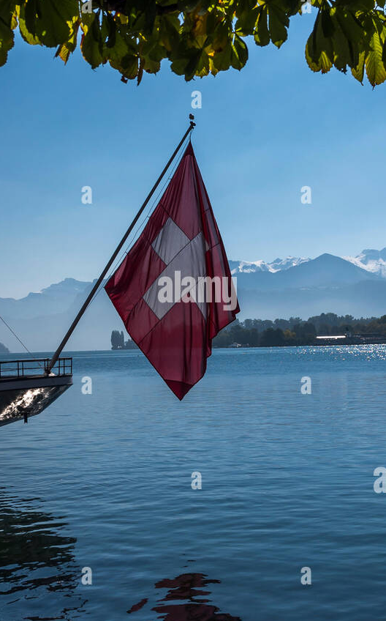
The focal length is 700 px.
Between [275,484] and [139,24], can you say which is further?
[275,484]

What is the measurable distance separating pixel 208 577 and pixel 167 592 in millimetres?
1404

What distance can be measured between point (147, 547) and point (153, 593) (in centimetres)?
434

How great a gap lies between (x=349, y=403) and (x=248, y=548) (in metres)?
58.4

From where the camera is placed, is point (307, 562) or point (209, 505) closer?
point (307, 562)

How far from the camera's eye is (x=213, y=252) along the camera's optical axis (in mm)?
11701

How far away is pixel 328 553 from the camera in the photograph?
1796 centimetres

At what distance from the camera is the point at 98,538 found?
20.9 meters

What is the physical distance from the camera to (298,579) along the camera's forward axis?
51.1 ft

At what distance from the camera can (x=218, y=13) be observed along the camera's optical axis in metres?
7.00

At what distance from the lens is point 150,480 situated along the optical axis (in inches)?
1250

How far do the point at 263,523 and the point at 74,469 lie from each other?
16934mm

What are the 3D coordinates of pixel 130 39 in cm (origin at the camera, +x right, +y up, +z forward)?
(-61, 263, 693)

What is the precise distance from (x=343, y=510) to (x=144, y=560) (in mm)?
8347

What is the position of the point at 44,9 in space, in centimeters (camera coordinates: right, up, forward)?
(-100, 201, 478)

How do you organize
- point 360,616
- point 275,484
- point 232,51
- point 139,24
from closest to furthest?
point 139,24, point 232,51, point 360,616, point 275,484

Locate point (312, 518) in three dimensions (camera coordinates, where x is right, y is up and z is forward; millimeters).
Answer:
(3802, -6621, 22217)

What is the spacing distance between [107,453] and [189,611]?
28.7m

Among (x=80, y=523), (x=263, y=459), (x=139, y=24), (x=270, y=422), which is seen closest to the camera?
(x=139, y=24)

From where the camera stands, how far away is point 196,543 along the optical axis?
19617 mm

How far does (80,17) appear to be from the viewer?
660 cm

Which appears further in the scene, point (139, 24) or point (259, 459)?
point (259, 459)

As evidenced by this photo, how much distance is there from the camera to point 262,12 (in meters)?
6.35
